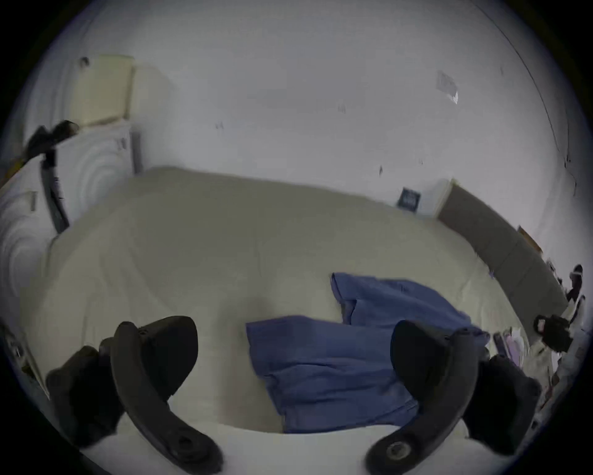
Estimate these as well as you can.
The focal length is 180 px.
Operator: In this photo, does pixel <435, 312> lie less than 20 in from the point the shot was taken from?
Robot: Yes.
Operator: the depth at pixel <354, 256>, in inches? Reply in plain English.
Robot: Pixel <354, 256> appears at a camera distance of 18.5 in.
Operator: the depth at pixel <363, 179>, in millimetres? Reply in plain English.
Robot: Pixel <363, 179> is at a depth of 978 mm.
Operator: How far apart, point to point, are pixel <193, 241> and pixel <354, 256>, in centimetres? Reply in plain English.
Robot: The straight-line distance between pixel <193, 241> and pixel <354, 256> is 42.7 cm.
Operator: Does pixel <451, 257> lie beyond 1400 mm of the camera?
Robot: No.
